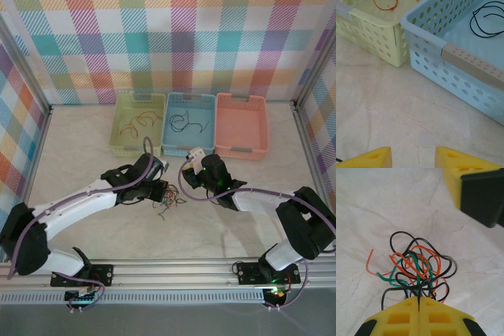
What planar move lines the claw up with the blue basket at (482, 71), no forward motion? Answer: 0.059 meters to the right, then 0.024 meters up.
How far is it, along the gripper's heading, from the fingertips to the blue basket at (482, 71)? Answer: 0.070 meters.
